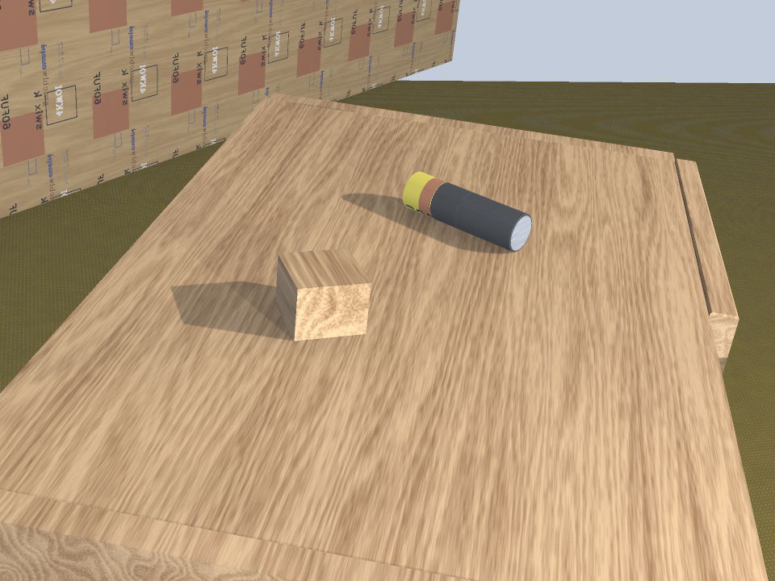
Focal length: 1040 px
**Question:** depth of the block at <322, 294>
Give it in inches. Return JSON.
**Answer:** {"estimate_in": 17.1}

**Question:** How far is the spot at <462, 562> from where the picture was taken in inches? Return JSON.
**Answer:** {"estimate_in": 13.1}

**Question:** What is the distance between the camera and the spot at <479, 524> in inches? Return JSON.
**Answer:** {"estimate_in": 13.8}

**Question:** Can you tell how much farther the camera is from the spot at <494, 117> than from the battery at <467, 211> in inches? Return JSON.
**Answer:** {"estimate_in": 170.9}

